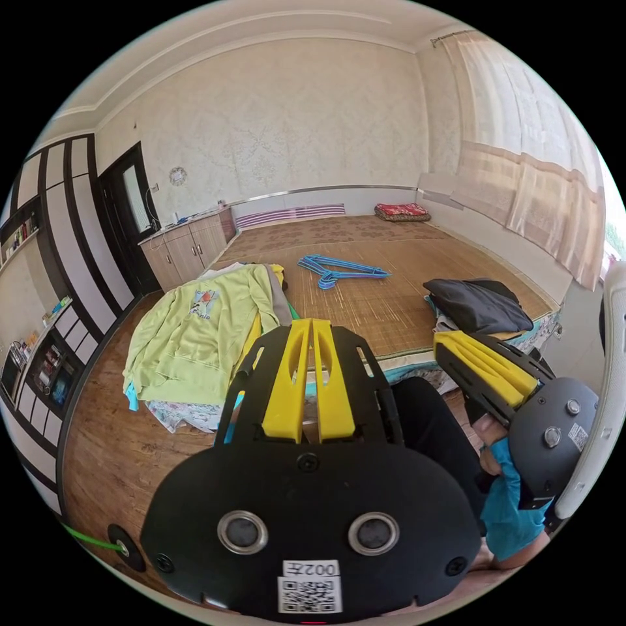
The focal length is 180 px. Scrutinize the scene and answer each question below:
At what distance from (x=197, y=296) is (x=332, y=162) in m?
1.920

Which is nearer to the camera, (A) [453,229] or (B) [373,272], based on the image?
(B) [373,272]

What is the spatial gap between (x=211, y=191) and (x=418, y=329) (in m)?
2.343

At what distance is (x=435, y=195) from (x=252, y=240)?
1981 millimetres

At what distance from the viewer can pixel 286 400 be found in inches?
2.80

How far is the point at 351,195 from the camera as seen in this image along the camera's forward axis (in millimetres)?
1786

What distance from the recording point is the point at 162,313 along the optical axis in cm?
60.1

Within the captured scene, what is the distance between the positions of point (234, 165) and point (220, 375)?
2150 millimetres

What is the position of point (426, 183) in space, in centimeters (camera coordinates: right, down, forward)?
(129.7, -156.6, 157.4)

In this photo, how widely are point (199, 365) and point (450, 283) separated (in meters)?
0.832

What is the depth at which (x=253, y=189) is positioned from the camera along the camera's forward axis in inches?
65.33

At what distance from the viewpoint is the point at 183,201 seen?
1576 millimetres

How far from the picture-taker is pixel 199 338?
51.8cm

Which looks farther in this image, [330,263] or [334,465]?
[330,263]

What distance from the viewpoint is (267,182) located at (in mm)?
1630

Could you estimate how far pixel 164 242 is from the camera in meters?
1.486

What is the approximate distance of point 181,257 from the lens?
1.648 meters

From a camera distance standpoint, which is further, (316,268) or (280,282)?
(316,268)

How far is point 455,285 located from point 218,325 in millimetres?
812

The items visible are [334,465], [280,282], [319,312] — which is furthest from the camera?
[280,282]

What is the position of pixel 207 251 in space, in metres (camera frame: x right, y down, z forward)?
(-1.135, -0.695, 1.662)

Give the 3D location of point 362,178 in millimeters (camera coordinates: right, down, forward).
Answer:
(526, -1551, 1678)

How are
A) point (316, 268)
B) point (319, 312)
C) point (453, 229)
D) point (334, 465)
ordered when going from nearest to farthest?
point (334, 465) → point (319, 312) → point (316, 268) → point (453, 229)
